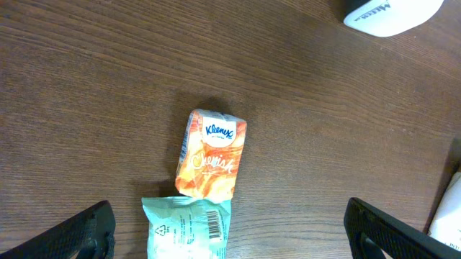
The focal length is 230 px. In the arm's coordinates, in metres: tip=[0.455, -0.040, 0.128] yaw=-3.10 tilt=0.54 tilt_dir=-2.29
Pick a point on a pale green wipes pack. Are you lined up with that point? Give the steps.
Pale green wipes pack: pixel (189, 220)
Where the gripper would land: (177, 157)
Offset right in the picture ≈ 0.008 m
Offset up in the picture ≈ -0.054 m
Picture right, in the arm's axes = (cos(yaw), sin(yaw)) = (cos(-3.10), sin(-3.10)) = (-0.999, -0.042)
Picture up, in the arm's axes = (-sin(yaw), cos(yaw)) = (0.042, -0.999)
Move = offset right * picture right + offset up * picture up = 0.008 * (-0.999, -0.042) + (-0.054) * (0.042, -0.999) = (-0.010, 0.054) m
Target = tip + move = (0.455, -0.040) + (-0.010, 0.054) = (0.445, 0.014) m
Distance to move = sqrt((-0.010)^2 + 0.054^2) = 0.055 m
Lined up (within 0.02 m)? 0.055 >= 0.02, so no
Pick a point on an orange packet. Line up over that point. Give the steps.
Orange packet: pixel (213, 141)
Where the gripper would land: (177, 157)
Offset right in the picture ≈ 0.030 m
Offset up in the picture ≈ 0.015 m
Picture right, in the arm's axes = (cos(yaw), sin(yaw)) = (cos(-3.10), sin(-3.10)) = (-0.999, -0.042)
Picture up, in the arm's axes = (-sin(yaw), cos(yaw)) = (0.042, -0.999)
Move = offset right * picture right + offset up * picture up = 0.030 * (-0.999, -0.042) + 0.015 * (0.042, -0.999) = (-0.029, -0.016) m
Target = tip + move = (0.455, -0.040) + (-0.029, -0.016) = (0.426, -0.056) m
Distance to move = sqrt((-0.029)^2 + (-0.016)^2) = 0.033 m
Already lined up (within 0.02 m)? 0.033 >= 0.02, so no
